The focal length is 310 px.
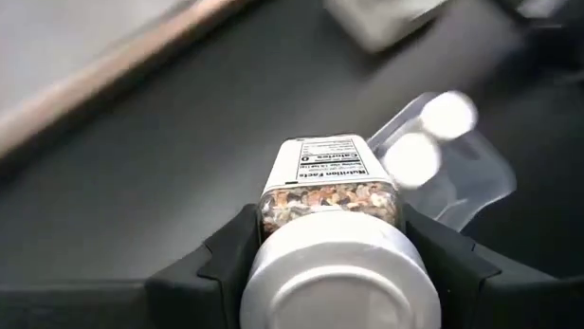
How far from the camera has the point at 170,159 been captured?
13.96 inches

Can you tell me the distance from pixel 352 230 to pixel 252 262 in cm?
2.7

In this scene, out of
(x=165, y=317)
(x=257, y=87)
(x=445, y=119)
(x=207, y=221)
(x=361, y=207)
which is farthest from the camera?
(x=257, y=87)

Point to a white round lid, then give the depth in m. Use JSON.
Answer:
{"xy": [341, 268], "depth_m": 0.066}

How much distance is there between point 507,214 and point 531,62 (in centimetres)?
27.0

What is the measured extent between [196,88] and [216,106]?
34 mm

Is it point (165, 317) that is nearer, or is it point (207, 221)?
point (165, 317)

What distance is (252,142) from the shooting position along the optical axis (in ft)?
1.232

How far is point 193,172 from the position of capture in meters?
0.354

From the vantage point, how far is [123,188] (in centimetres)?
33.8

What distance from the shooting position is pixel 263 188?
1.185 ft

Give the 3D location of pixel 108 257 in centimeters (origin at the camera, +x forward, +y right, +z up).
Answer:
(31.6, -18.9, -9.6)

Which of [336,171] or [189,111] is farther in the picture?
[189,111]

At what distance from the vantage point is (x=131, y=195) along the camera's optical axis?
0.337 m

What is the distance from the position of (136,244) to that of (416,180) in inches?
11.34

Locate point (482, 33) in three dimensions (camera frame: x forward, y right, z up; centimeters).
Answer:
(48.9, 30.9, 21.3)

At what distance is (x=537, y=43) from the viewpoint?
19.81 inches

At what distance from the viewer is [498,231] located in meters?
0.391
